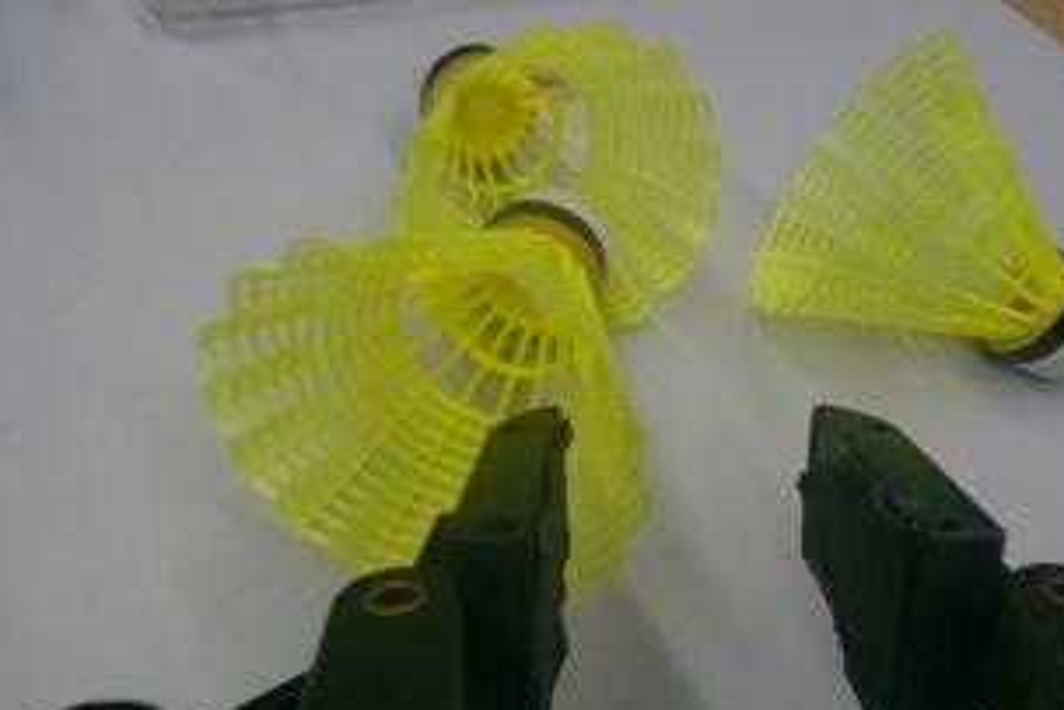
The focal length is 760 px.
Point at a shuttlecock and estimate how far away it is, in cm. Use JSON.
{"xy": [505, 103], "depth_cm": 16.3}
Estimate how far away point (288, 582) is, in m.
0.125
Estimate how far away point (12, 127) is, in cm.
17.0
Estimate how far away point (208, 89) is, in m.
0.189
